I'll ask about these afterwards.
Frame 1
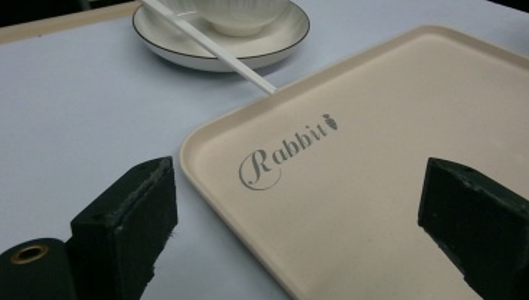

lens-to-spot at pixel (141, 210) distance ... 7.4 cm
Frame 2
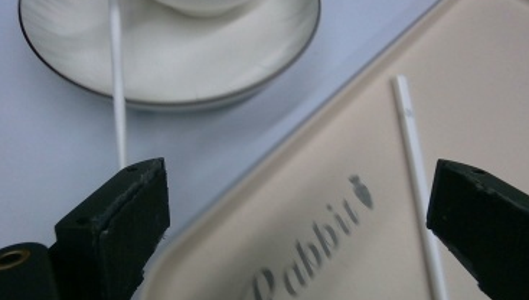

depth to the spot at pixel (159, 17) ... 21.8 cm
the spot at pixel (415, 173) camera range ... 18.4 cm
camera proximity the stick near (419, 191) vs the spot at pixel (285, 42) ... The stick near (419, 191)
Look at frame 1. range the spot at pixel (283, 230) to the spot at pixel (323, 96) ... 14.8 cm
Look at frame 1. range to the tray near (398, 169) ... 23.0 cm
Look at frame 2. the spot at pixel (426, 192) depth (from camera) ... 17.9 cm
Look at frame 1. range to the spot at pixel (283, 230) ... 19.1 cm
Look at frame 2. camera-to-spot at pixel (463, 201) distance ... 8.1 cm
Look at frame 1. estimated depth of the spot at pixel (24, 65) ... 30.4 cm
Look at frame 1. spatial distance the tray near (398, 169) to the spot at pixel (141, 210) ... 20.2 cm
